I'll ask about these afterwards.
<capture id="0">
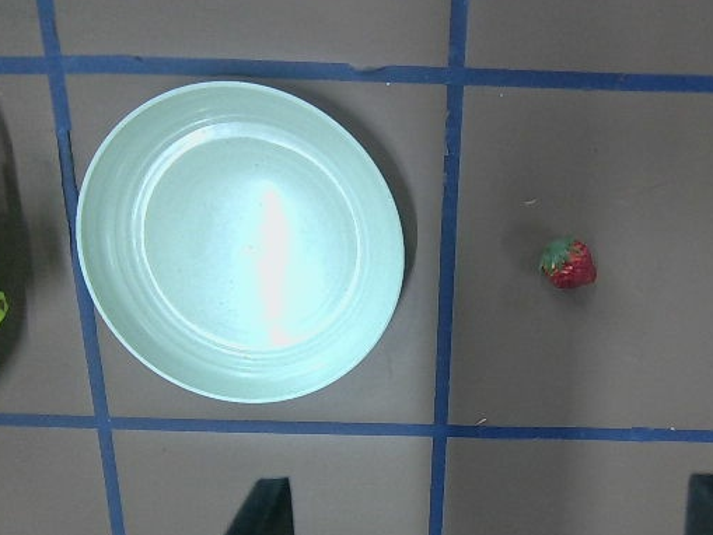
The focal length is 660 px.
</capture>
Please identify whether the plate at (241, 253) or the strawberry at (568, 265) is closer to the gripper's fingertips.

strawberry

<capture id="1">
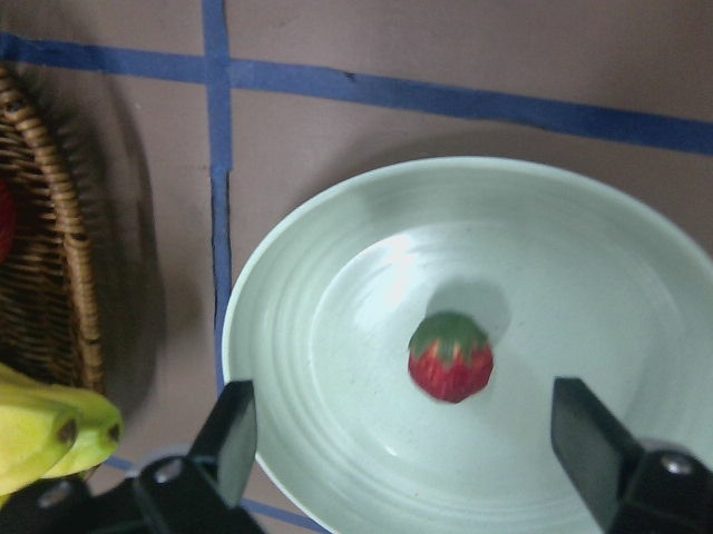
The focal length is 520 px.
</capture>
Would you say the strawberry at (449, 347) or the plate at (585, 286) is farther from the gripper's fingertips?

plate

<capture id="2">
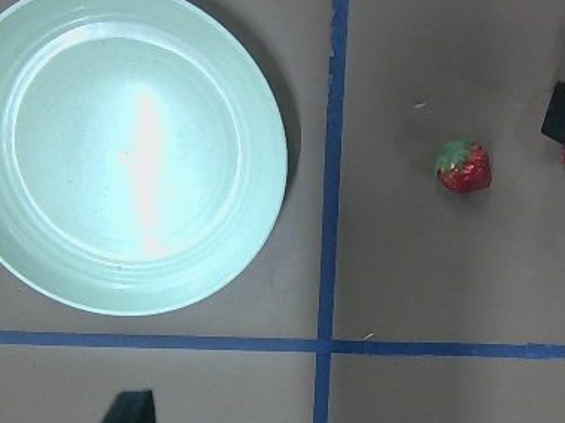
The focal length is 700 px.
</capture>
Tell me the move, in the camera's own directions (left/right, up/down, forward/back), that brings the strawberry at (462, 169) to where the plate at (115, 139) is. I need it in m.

left by 0.208, up by 0.019, forward by 0.015

